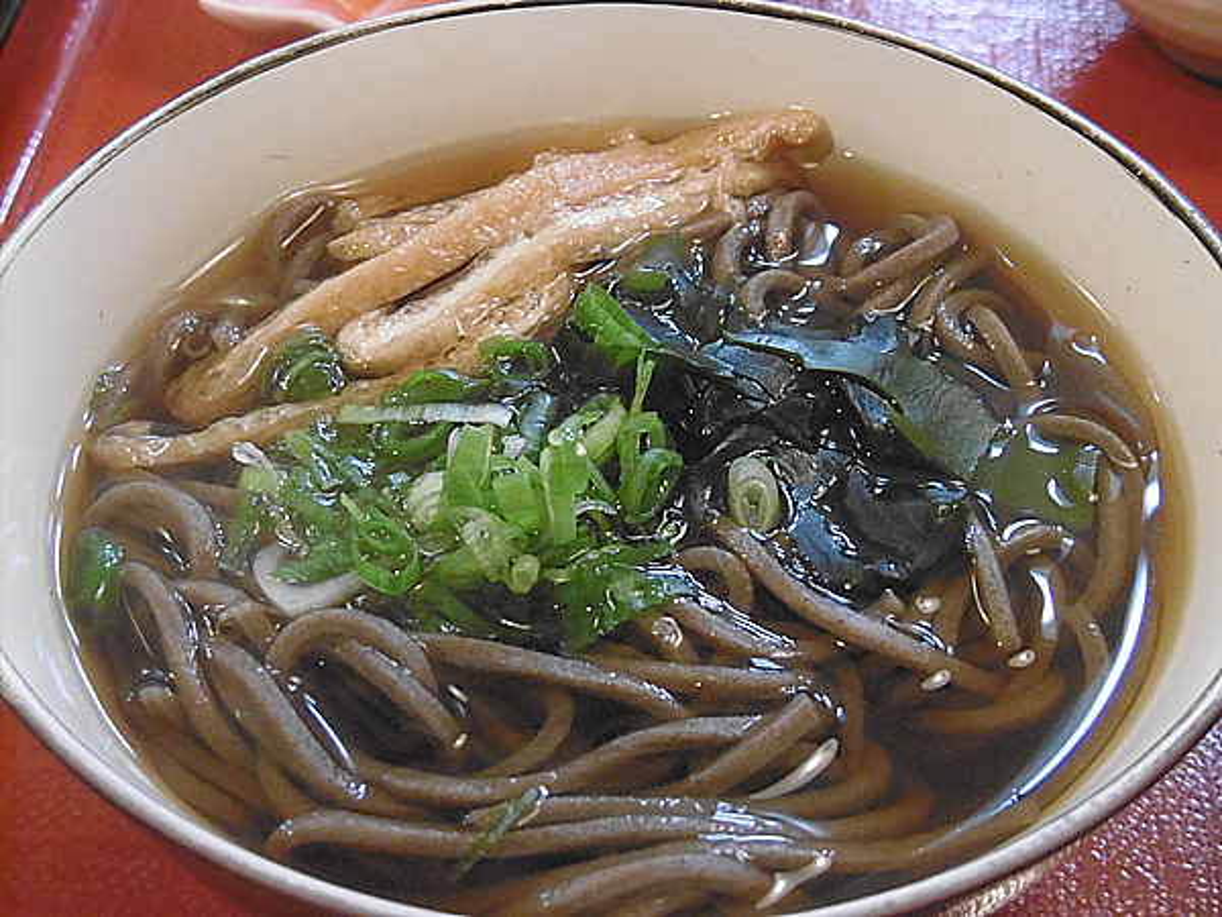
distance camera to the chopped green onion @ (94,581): 21.5 cm
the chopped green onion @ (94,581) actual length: 1.4 cm
